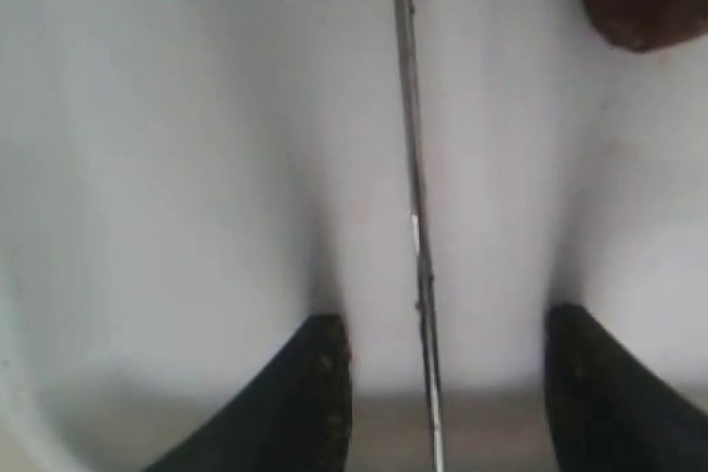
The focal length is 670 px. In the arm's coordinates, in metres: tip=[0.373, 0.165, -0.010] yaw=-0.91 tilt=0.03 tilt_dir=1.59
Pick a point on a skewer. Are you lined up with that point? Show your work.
Skewer: at (416, 203)
Where the gripper would land: (444, 339)
Error right in the image ≈ -0.006 m
Error up in the image ≈ 0.028 m
Image right, in the arm's axes = (cos(yaw), sin(yaw)) = (cos(-0.91), sin(-0.91)) = (0.614, -0.790)
Image up, in the arm's axes = (-sin(yaw), cos(yaw)) = (0.790, 0.614)
Move = error right × image right + error up × image up = -0.006 × (0.614, -0.790) + 0.028 × (0.790, 0.614) = (0.018, 0.022) m
New position = tip + move = (0.373, 0.165) + (0.018, 0.022) = (0.391, 0.187) m
Distance to move = √(0.018² + 0.022²) = 0.028 m
Lined up (within 0.02 m)? 0.028 ≥ 0.02, so no
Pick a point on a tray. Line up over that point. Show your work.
Tray: at (166, 78)
Where the gripper would land: (444, 339)
Error right in the image ≈ -0.049 m
Error up in the image ≈ 0.048 m
Image right, in the arm's axes = (cos(yaw), sin(yaw)) = (cos(-0.91), sin(-0.91)) = (0.614, -0.790)
Image up, in the arm's axes = (-sin(yaw), cos(yaw)) = (0.790, 0.614)
Move = error right × image right + error up × image up = -0.049 × (0.614, -0.790) + 0.048 × (0.790, 0.614) = (0.008, 0.068) m
New position = tip + move = (0.373, 0.165) + (0.008, 0.068) = (0.381, 0.233) m
Distance to move = √(0.008² + 0.068²) = 0.068 m
Lined up before moving (within 0.02 m)? 0.068 ≥ 0.02, so no
